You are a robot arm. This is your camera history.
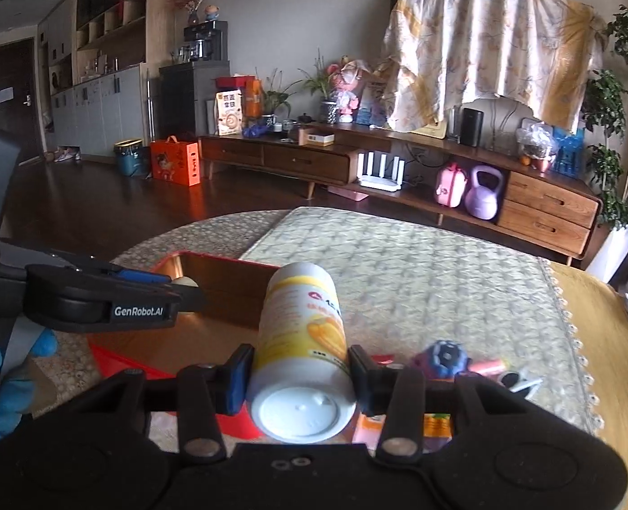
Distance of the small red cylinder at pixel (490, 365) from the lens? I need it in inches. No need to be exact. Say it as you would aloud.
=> thirteen inches
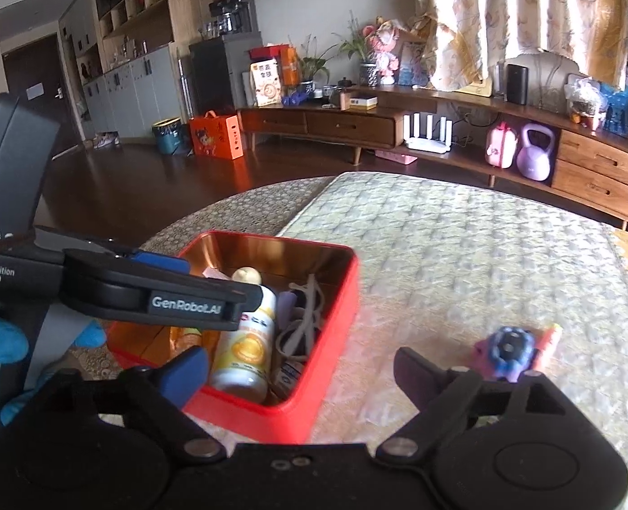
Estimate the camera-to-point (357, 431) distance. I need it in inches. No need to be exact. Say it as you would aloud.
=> nine inches
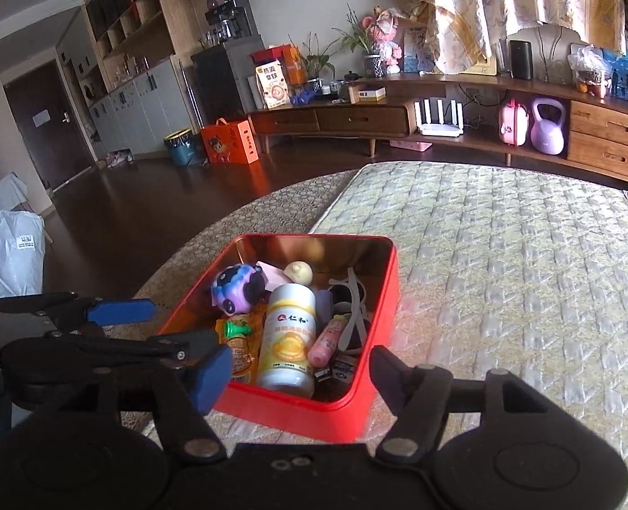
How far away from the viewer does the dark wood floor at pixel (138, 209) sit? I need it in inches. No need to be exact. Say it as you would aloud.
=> eighty-eight inches
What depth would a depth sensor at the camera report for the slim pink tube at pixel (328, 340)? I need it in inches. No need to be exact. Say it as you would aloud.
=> ten inches
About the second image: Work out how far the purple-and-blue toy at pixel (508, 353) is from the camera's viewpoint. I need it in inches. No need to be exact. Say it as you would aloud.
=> nine inches
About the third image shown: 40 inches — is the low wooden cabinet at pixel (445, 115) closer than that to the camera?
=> no
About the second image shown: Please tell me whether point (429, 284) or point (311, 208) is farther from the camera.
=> point (311, 208)
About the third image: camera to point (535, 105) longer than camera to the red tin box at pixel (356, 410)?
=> yes
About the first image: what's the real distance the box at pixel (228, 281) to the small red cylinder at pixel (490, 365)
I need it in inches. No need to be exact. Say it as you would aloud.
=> thirteen inches
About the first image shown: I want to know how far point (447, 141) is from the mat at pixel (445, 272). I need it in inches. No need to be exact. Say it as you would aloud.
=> fifty-seven inches
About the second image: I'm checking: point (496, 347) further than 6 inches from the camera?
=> yes
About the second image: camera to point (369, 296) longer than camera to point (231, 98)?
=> no
